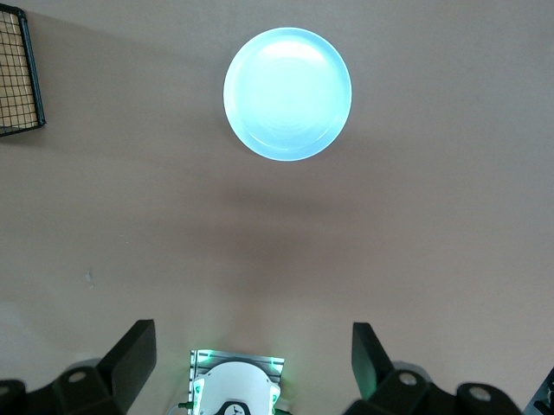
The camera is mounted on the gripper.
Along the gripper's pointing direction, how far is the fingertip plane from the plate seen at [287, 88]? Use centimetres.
around 35.5 cm
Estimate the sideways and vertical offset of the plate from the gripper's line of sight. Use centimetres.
2.7 cm to the right, 19.8 cm up
